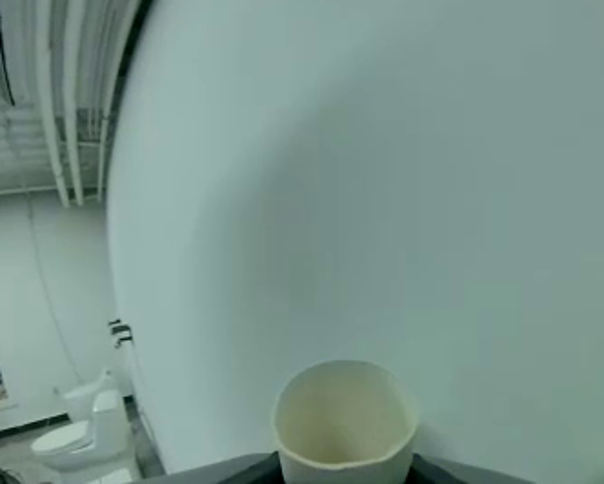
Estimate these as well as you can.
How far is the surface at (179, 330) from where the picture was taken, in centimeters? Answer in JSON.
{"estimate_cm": 41.5}

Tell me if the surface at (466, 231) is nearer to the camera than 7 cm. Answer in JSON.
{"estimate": false}

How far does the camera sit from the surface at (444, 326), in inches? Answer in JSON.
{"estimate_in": 3.7}

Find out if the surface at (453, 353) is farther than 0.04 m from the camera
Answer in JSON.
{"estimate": true}

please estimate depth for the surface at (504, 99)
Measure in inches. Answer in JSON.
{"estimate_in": 3.1}

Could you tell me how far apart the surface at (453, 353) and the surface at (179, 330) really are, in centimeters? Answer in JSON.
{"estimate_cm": 42.6}

